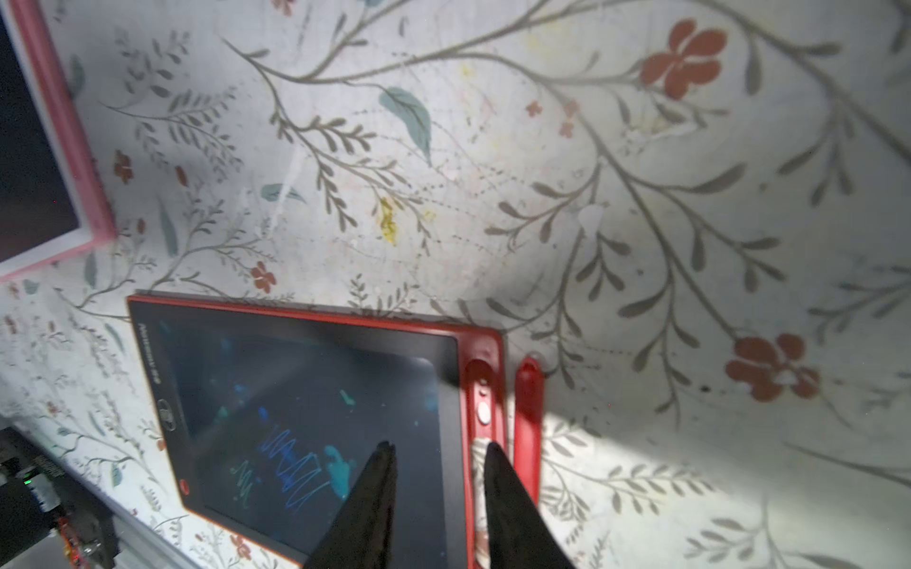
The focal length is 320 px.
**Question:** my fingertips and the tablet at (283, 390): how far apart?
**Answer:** 94 mm

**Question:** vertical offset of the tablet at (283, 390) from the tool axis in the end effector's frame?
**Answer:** 23 mm down

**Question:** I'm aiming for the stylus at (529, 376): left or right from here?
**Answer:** right

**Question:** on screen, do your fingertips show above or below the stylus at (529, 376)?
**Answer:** below

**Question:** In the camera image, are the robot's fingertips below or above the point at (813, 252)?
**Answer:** below

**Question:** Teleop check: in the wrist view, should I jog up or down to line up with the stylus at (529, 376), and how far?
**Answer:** 15 mm up

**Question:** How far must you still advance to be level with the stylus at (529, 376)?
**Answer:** 18 mm

